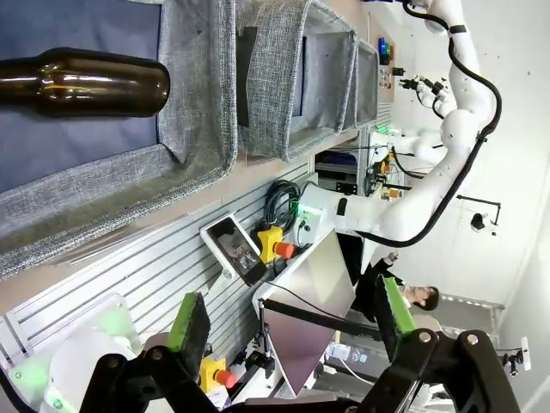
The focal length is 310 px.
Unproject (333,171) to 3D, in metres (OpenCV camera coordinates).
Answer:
(0.459, -0.316, 2.437)

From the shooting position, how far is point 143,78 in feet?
0.753

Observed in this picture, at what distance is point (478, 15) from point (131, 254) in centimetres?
352.5

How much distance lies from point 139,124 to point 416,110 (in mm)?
3148

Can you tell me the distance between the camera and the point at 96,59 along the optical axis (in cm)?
19.1

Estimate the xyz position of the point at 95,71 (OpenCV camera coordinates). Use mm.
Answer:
(-136, -105, 191)

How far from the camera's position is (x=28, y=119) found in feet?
0.593

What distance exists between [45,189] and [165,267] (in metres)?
0.361

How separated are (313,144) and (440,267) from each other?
3.561 m

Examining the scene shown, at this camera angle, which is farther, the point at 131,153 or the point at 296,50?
the point at 296,50

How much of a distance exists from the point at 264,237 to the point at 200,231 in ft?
0.680

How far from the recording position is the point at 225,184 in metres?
0.441

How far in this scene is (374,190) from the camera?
2070 millimetres

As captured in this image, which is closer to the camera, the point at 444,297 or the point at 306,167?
the point at 306,167

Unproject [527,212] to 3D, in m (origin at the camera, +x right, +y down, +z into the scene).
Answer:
(2.770, 0.007, 2.642)

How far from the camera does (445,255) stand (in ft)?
10.847

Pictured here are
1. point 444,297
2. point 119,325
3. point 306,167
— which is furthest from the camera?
point 444,297

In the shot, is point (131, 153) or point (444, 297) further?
point (444, 297)

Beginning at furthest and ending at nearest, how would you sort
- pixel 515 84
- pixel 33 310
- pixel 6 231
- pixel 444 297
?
pixel 444 297 > pixel 515 84 > pixel 33 310 > pixel 6 231

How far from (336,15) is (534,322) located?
3.512 metres

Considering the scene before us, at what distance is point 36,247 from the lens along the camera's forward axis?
0.152 meters

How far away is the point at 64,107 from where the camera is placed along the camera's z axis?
0.183 m

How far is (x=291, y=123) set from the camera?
56.4 centimetres
